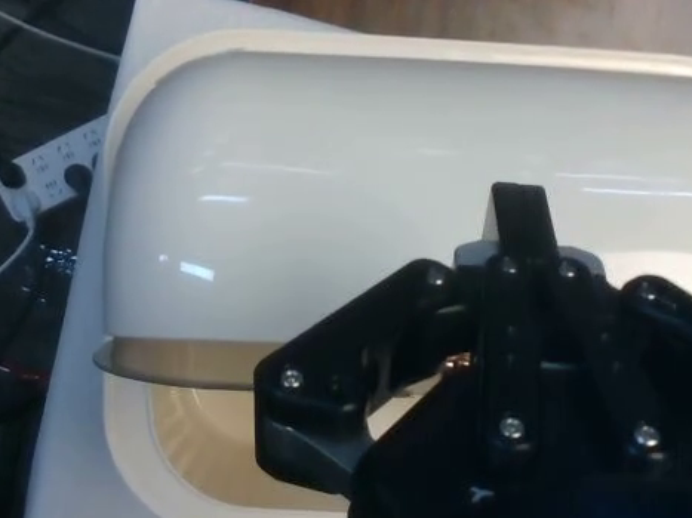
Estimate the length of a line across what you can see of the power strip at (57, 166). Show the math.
Physical span ≈ 8.7 cm
Edges: (45, 143), (73, 197)
Span in pixels = √((73 - 45)² + (197 - 143)²) = 61 px
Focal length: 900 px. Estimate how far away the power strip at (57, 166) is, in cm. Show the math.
Depth = focal length · physical span / span in pixels = 900 · 8.7 / 61 = 128.4 cm
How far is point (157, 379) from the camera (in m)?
0.334
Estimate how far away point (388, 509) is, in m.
0.135
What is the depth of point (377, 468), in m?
0.144
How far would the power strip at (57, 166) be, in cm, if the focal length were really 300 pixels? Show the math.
Depth = focal length · physical span / span in pixels = 300 · 8.7 / 61 = 42.8 cm
